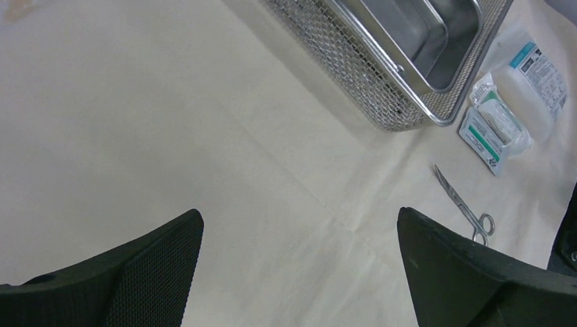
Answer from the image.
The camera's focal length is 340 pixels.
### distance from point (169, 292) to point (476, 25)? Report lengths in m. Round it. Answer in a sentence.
Point (169, 292) and point (476, 25) are 0.43 metres apart.

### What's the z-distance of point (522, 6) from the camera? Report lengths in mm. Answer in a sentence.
The camera is separated from point (522, 6) by 538 millimetres.

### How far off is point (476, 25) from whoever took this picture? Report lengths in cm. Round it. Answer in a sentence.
Point (476, 25) has a depth from the camera of 38 centimetres.

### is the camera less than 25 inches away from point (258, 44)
Yep.

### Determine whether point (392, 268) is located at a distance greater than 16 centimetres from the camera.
Yep.

